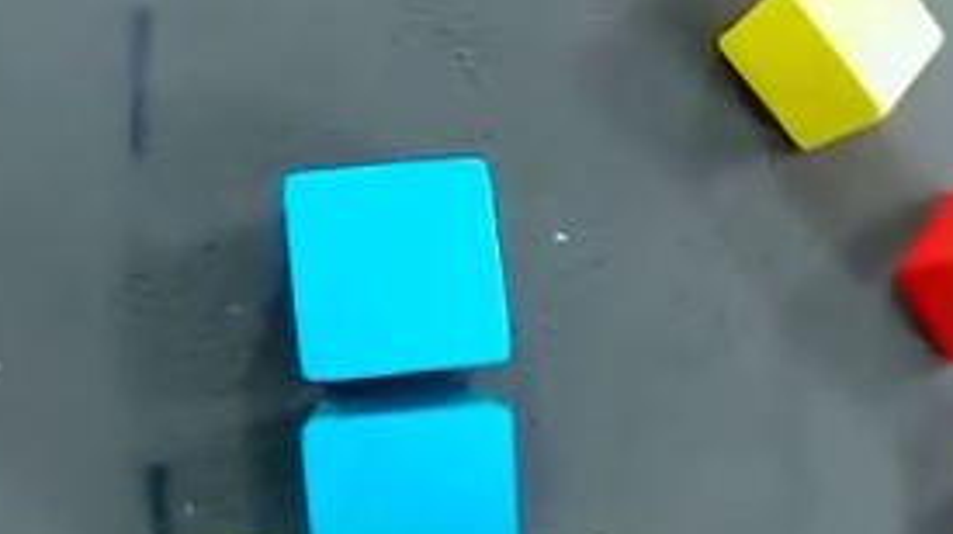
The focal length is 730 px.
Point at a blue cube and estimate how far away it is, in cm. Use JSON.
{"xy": [396, 240], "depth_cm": 10.3}
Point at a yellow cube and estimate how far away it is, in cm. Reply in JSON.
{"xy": [833, 46], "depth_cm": 11.1}
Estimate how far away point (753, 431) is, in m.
0.136
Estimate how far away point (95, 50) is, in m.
0.131
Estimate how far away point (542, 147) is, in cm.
13.7
